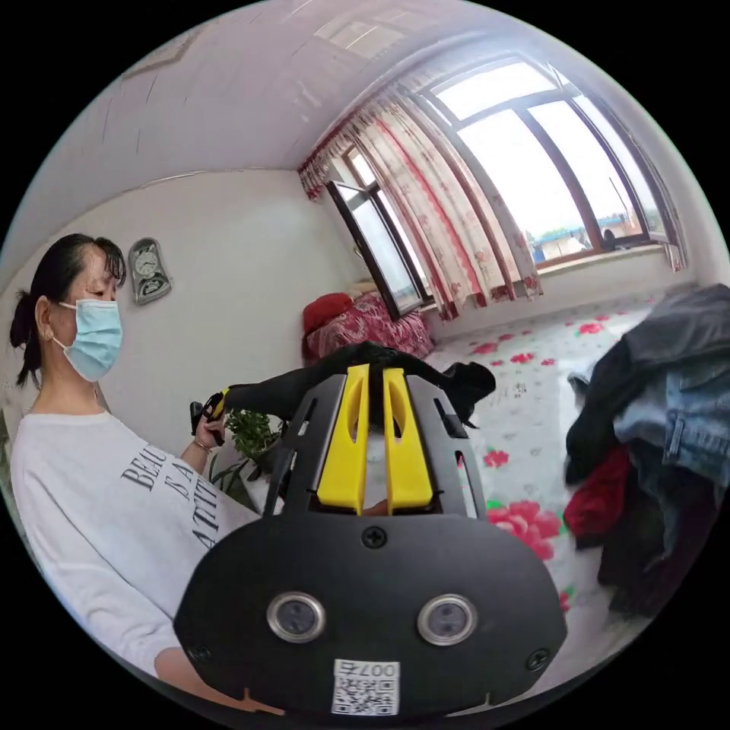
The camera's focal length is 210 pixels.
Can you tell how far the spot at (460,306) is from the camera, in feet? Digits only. 6.1
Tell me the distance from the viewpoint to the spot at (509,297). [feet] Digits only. 4.9
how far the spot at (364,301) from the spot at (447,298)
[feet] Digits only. 2.6
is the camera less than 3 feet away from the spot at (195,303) no
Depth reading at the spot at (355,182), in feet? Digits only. 6.7
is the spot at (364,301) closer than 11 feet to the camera yes
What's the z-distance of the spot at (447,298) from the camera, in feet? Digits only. 6.2
